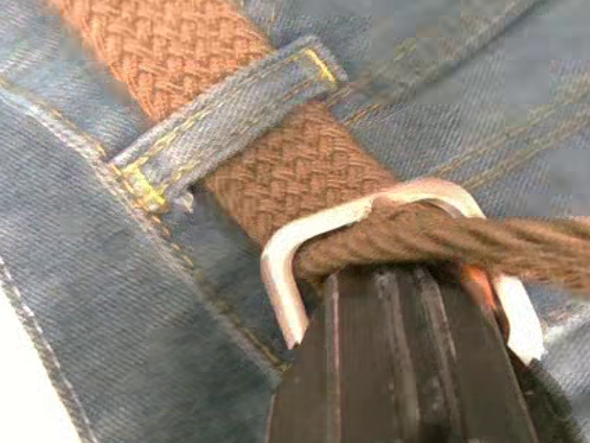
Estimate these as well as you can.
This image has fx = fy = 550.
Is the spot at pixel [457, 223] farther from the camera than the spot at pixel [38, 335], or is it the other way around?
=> The spot at pixel [38, 335]
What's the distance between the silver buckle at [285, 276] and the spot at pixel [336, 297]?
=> Approx. 0.8 in
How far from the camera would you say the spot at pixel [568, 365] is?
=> Approx. 3.8 in
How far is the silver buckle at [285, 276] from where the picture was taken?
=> Approx. 3.5 in
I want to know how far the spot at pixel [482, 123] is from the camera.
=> Approx. 4.7 in
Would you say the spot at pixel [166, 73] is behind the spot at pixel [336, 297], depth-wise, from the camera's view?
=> Yes
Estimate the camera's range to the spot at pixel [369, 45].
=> Approx. 5.1 in
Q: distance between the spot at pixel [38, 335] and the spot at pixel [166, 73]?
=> Approx. 2.3 in
